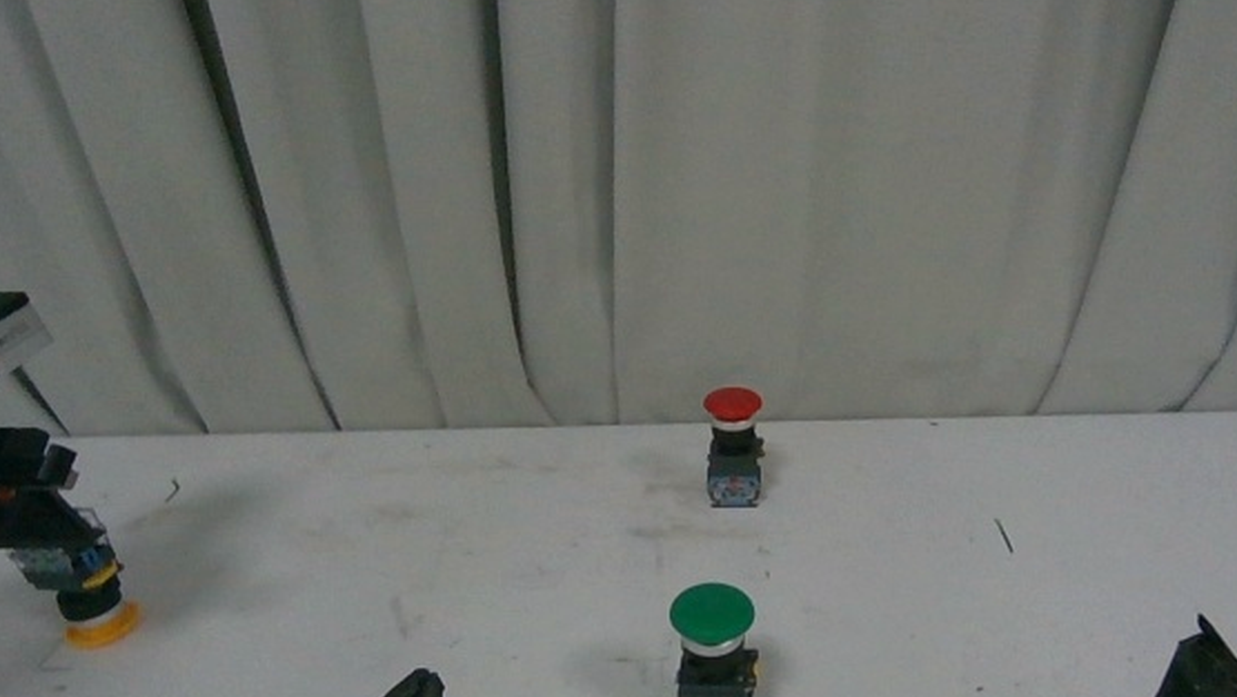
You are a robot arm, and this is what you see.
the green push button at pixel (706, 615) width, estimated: 1.4 inches.
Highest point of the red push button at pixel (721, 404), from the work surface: 3.0 inches.
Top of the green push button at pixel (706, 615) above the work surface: 3.0 inches.
